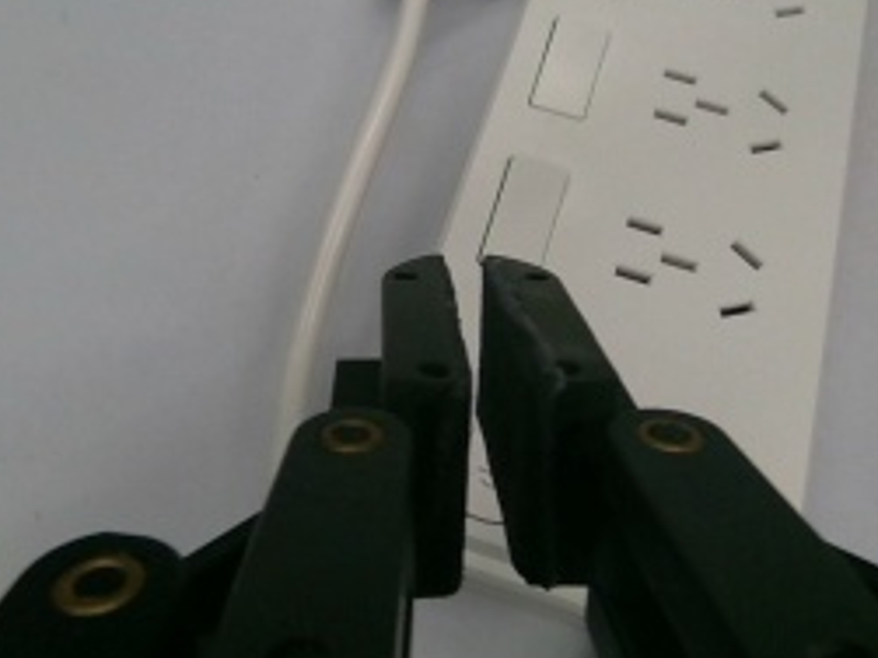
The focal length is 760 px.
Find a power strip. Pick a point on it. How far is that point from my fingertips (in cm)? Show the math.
Where the fingertips would meet: pixel (480, 329), depth: about 11.2 cm
Power strip: pixel (655, 169), depth: about 17.3 cm
Forward = object depth - fingertip depth = 17.3 - 11.2 = 6.1 cm
Right of the fingertips: about 4.5 cm
Down from the fingertips: about -3.5 cm
Total distance = sqrt(forward^2 + right^2 + down^2) = sqrt(6.1^2 + 4.5^2 + (-3.5)^2) = 8.3 cm
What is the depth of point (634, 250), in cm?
16.5
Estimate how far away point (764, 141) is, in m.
0.18
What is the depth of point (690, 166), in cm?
17.3
